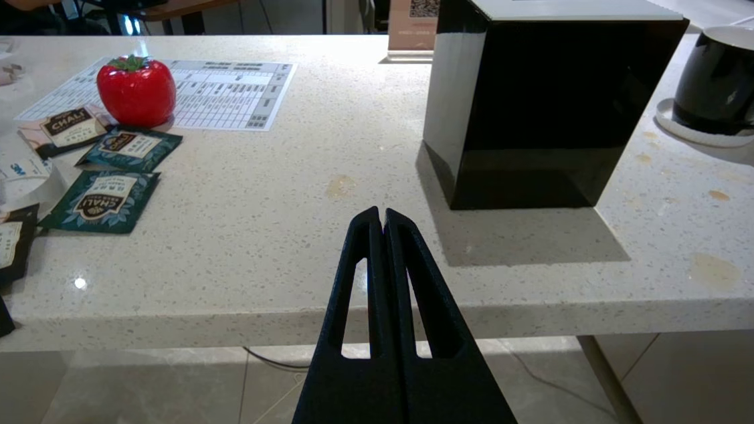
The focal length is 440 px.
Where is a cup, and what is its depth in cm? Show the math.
Pixel: (722, 87)
Edges: (723, 26), (723, 132)
Span in the image = 132 - 26 = 106 px
Actual span ≈ 11.1 cm
Depth = focal length * actual span / span in the image = 440 * 11.1 / 106 = 46.1 cm
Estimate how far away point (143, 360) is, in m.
1.29
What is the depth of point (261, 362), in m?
1.30
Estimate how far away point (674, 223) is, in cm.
37.8
